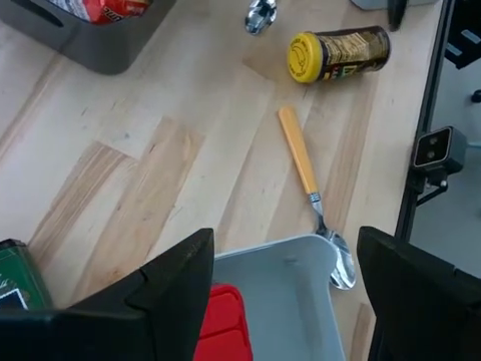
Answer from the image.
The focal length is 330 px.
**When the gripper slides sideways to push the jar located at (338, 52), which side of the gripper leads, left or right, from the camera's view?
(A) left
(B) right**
(B) right

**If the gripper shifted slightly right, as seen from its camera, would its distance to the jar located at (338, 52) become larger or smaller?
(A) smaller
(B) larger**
(A) smaller

